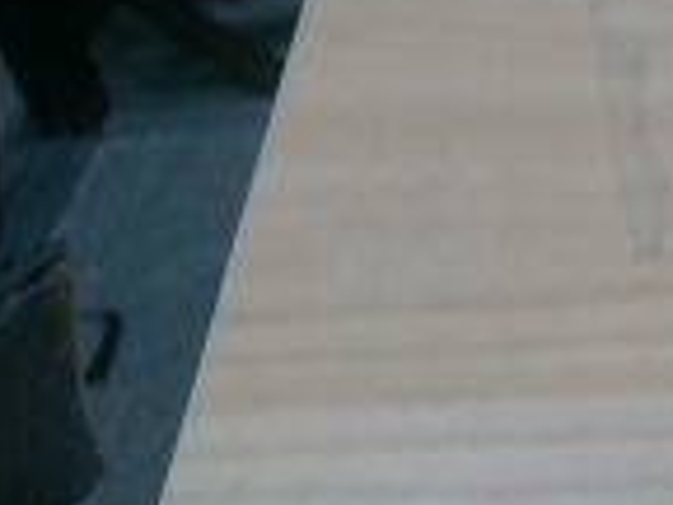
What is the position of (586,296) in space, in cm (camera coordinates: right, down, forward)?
(4.5, 0.8, 17.7)

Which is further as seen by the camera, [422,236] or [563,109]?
[563,109]

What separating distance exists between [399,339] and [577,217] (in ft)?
0.14

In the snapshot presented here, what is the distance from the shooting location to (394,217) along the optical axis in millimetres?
205

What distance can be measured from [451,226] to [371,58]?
70mm

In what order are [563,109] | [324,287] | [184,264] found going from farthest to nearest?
[184,264], [563,109], [324,287]

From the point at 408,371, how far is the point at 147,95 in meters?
1.30

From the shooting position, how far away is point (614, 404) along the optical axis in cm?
15.8

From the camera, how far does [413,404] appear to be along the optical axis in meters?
0.17

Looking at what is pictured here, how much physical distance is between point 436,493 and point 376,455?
0.01 m

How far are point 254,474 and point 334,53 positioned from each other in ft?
0.43

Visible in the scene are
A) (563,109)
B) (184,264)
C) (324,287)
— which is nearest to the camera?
(324,287)

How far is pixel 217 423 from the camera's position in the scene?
17.3 cm

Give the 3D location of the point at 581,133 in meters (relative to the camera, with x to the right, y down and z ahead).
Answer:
(0.053, -0.025, 0.213)

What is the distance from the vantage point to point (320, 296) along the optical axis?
19.1cm

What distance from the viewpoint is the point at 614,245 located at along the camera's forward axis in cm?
18.6

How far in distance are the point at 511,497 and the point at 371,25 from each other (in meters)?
0.15

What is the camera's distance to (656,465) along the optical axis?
5.83 inches

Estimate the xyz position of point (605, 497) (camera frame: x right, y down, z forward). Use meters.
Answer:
(0.040, 0.036, 0.146)

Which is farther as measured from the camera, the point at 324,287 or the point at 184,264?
the point at 184,264

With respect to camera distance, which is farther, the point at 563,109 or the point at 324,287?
the point at 563,109

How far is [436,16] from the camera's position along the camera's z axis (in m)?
0.26

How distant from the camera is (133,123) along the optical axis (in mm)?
1373
